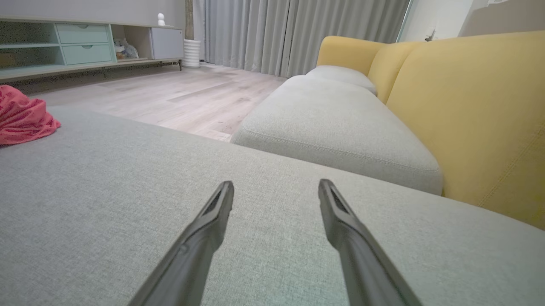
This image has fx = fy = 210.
the spot at (193, 27) depth value: 292.0 centimeters
distance from camera to the yellow backrest at (468, 106): 52.9 centimeters
Euclidean the yellow backrest at (468, 106)–the spot at (171, 45): 290.5 centimeters
the spot at (91, 175) vs the spot at (357, 247) farther: The spot at (91, 175)
distance from camera to the spot at (302, 156): 51.9 centimeters
farther target (the spot at (171, 45), the spot at (51, 281)): The spot at (171, 45)
